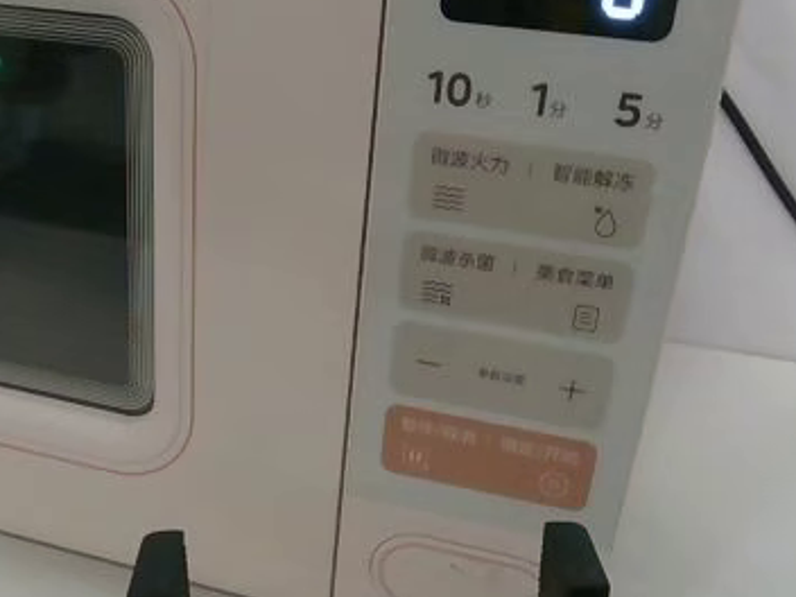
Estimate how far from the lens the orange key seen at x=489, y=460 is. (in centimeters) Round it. 25
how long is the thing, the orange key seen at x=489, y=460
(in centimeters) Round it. 6
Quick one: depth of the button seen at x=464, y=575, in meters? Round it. 0.27
